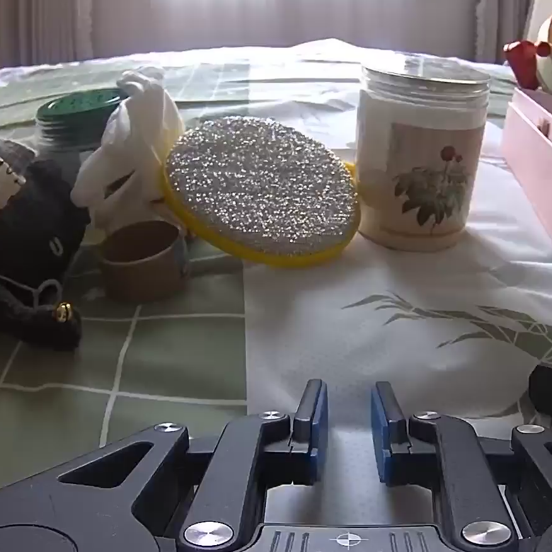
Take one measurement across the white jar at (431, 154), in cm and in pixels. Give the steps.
Actual size ≈ 6.9 cm
Endpoints: (356, 145), (478, 160)
Size in pixels = √((478 - 356)² + (160 - 145)²) = 123 px
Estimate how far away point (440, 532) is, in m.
0.06
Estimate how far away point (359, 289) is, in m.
0.22
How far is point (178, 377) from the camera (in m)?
0.16
